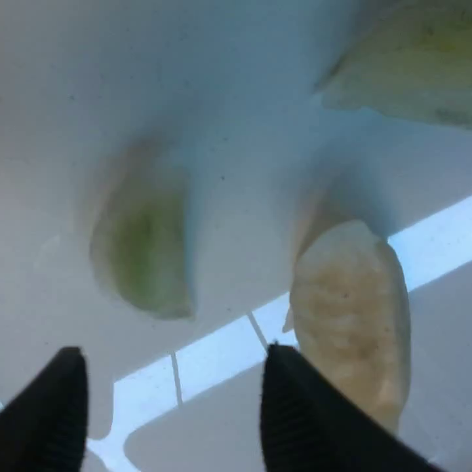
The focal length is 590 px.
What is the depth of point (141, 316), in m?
0.17
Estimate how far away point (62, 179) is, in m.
0.15
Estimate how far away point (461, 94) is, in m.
0.14
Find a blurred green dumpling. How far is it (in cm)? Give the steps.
Position in the image: (143, 255)
Endpoints: (136, 175), (142, 310)
Size in pixels = sqrt((142 - 136)^2 + (310 - 175)^2) = 135 px
Actual size: about 3.6 cm
Depth = focal length * actual size / size in pixels = 590 * 3.6 / 135 = 15.7 cm
